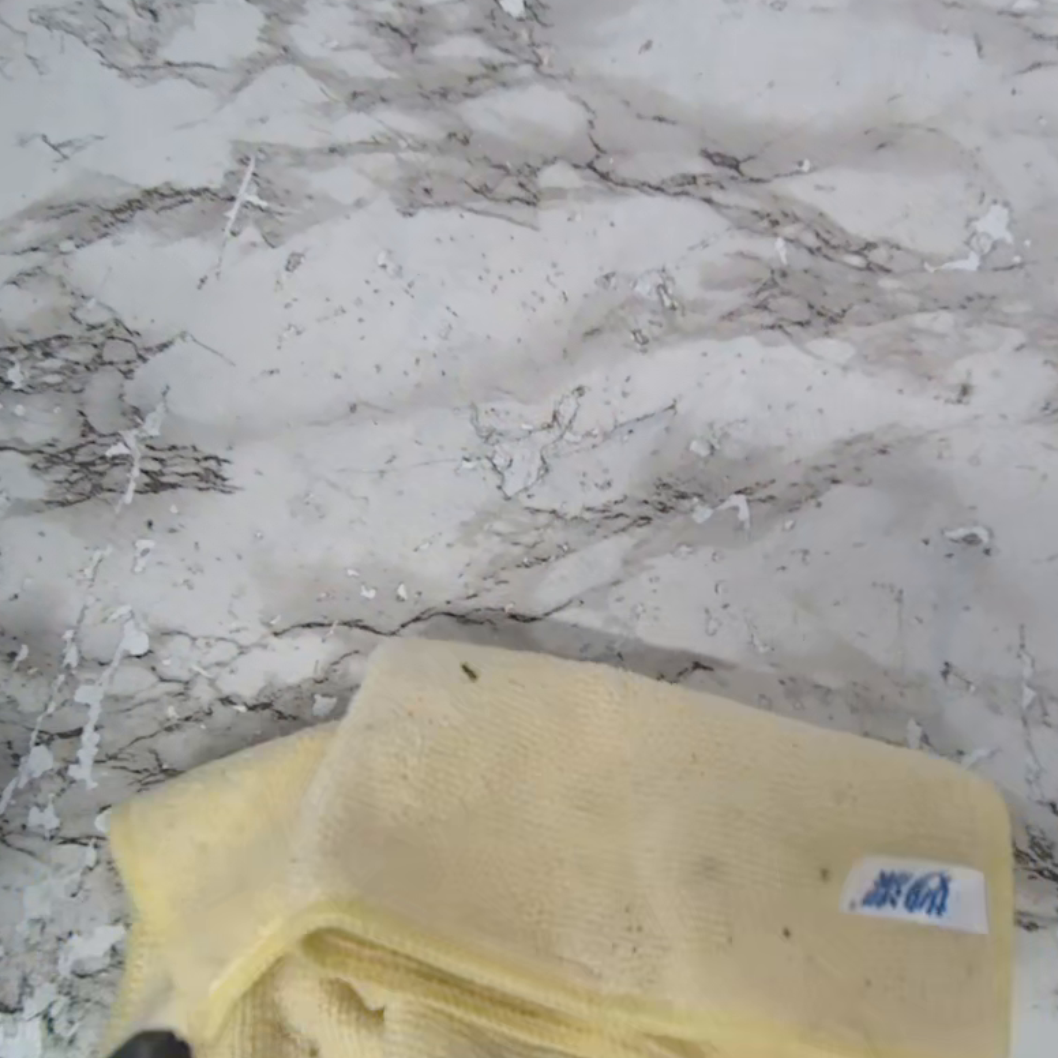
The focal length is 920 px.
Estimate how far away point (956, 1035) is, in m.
0.173
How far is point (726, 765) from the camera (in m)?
0.206
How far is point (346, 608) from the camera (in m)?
0.256
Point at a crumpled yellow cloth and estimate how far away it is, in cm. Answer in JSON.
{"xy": [565, 957], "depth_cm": 18.4}
